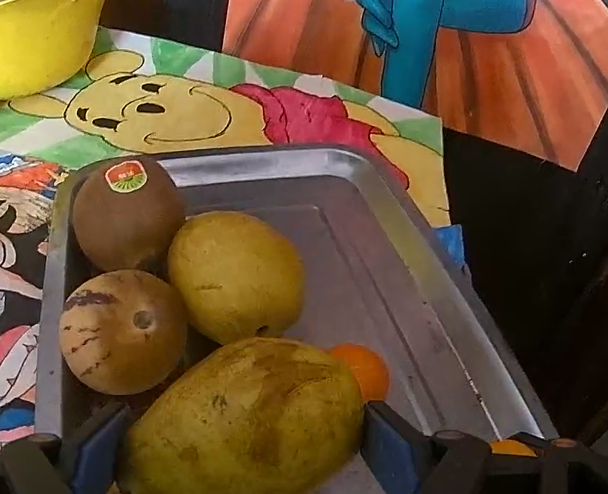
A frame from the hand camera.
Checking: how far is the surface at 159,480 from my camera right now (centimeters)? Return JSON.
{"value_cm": 11.8}
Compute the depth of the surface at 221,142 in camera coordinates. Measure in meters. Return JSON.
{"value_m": 0.382}
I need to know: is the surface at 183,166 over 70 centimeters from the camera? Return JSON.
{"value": false}
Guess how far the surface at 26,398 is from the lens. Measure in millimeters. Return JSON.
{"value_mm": 182}
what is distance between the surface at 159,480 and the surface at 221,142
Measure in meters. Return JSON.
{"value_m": 0.299}
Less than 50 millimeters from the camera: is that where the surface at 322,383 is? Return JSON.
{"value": false}
